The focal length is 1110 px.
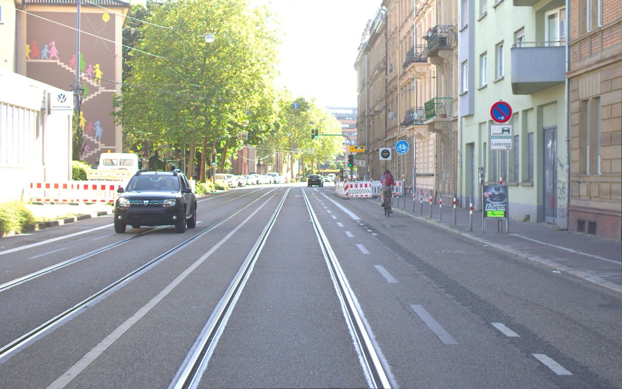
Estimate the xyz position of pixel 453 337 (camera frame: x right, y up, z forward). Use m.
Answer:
(1.37, -1.39, 10.54)

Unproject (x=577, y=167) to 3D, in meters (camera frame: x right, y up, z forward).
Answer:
(7.16, 0.62, 29.55)

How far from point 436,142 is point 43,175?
2174cm

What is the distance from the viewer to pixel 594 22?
2855 cm

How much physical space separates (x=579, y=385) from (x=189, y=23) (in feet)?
232

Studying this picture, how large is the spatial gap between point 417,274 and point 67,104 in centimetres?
4192

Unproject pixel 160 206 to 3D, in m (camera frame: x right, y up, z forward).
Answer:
(-3.79, -0.40, 28.27)

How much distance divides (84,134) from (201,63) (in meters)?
13.1

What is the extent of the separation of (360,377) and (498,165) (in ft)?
113

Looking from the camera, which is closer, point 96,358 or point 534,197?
point 96,358

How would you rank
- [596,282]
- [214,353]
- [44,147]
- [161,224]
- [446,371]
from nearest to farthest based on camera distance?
[446,371], [214,353], [596,282], [161,224], [44,147]

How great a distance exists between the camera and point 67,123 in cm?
5891

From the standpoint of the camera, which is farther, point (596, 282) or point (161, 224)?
point (161, 224)

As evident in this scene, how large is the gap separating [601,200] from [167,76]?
55.8 m

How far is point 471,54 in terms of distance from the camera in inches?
1873

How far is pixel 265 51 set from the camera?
257 feet

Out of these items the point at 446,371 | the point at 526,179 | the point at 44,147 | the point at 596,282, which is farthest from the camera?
the point at 44,147

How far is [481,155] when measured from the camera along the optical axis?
158 ft

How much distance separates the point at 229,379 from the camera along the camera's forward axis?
8.33 metres

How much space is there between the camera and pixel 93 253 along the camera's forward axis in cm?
2039

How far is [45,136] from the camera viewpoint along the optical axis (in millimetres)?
54289

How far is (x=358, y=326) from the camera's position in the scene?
11094 millimetres
